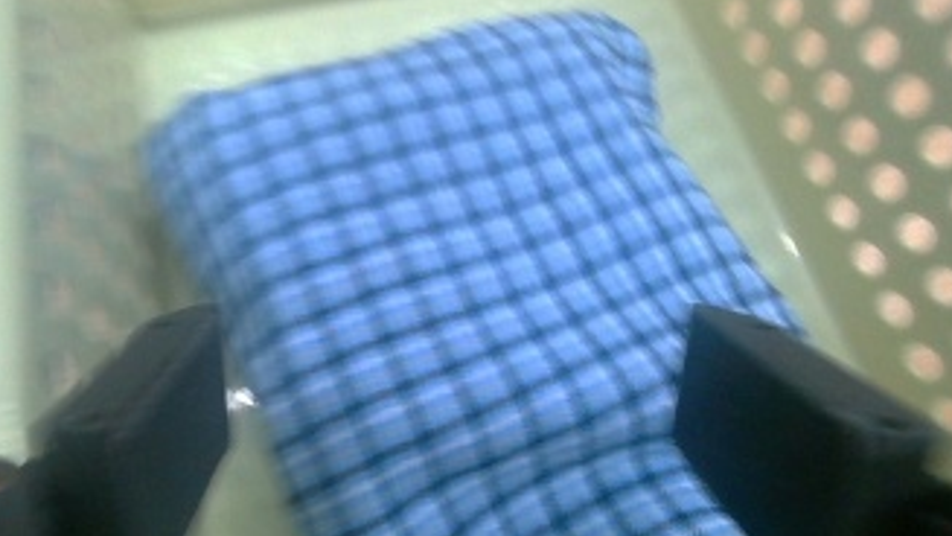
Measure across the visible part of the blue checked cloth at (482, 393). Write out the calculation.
Real size ≈ 12.2 cm
Opposite edges: (287, 475), (761, 279)
Size in pixels = √((761 − 287)² + (475 − 279)²) = 513 px
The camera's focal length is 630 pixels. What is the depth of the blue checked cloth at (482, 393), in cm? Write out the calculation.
Distance from the camera = focal length × real size / size in pixels = 630 × 12.2 / 513 = 15.0 cm
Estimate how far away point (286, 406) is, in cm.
13.0
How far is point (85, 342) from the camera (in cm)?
11.7
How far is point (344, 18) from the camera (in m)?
0.223
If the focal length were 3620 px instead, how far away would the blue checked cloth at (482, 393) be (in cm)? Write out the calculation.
Distance from the camera = focal length × real size / size in pixels = 3620 × 12.2 / 513 = 86.1 cm
